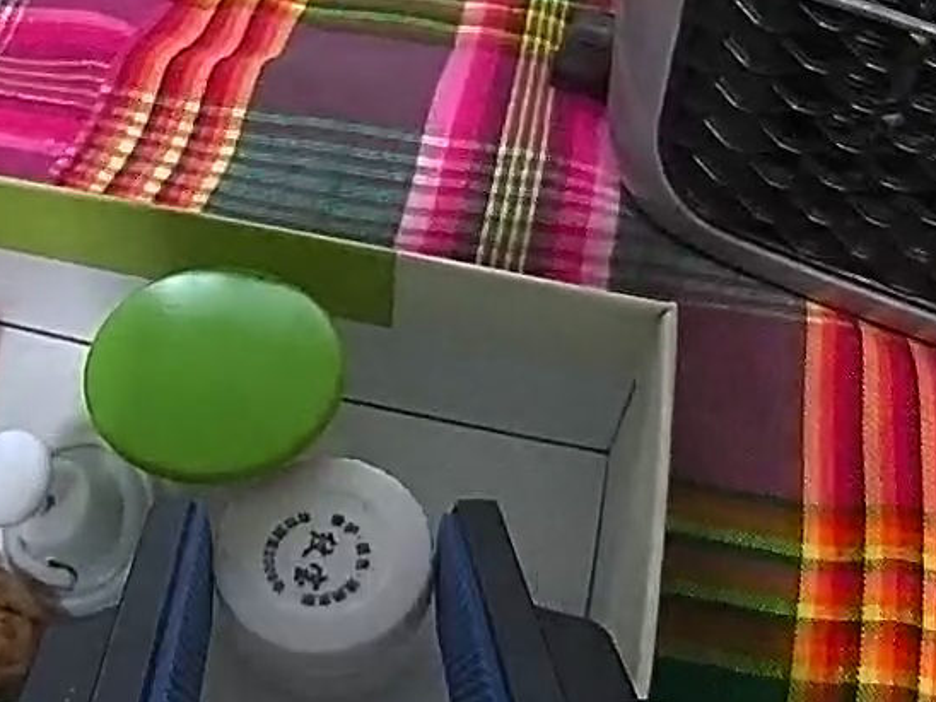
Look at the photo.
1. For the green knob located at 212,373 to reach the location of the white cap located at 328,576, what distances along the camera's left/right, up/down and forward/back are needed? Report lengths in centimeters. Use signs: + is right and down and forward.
(+1.4, +2.3, -1.0)
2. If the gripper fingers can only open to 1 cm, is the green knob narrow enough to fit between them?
Nope.
